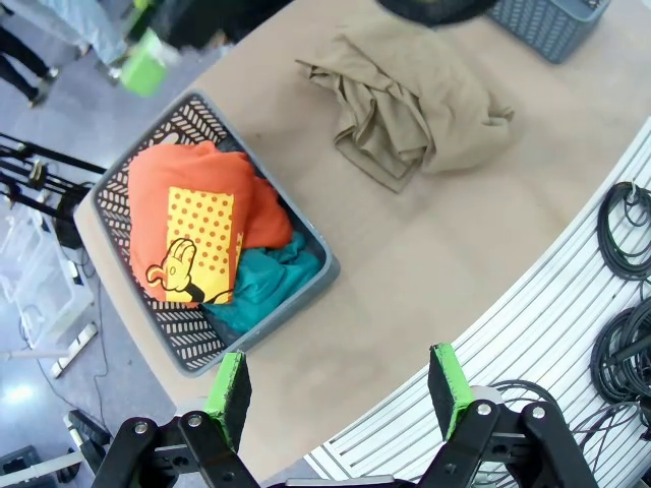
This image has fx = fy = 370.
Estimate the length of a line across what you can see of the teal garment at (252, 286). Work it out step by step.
Real size ≈ 15.7 cm
Opposite edges: (215, 317), (306, 242)
Size in the image = √((306 − 215)² + (317 − 242)²) = 118 px
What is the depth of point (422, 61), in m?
0.451
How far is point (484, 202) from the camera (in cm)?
46.2
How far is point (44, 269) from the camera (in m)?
1.669
